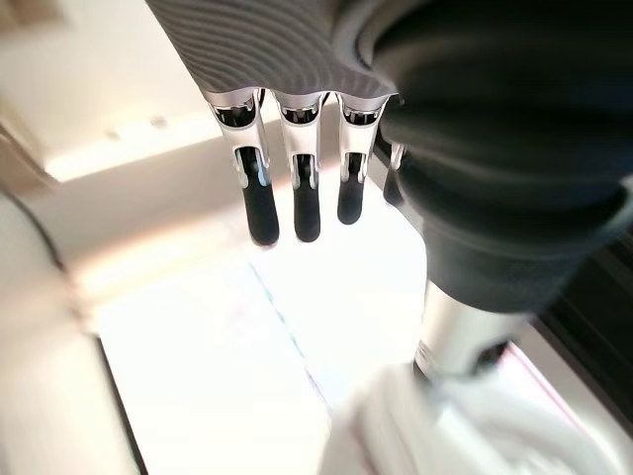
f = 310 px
**Question:** Point 564,272 or point 478,21, which one's closer?
**Answer:** point 478,21

**Question:** Say how far point 593,209 is from point 478,21. Measure in millimetres. Leave out the unit.
**Answer:** 41

**Question:** Depth to point 351,48, please. Measure in millimetres. Leave out the unit.
**Answer:** 60

**Question:** Looking at this photo, what's the depth of point 593,209, in millimetres? Leave out the unit.
**Answer:** 59

**Question:** What distance is there between point 351,48 and point 564,272, in millimetres? Leave out the unit.
**Answer:** 72

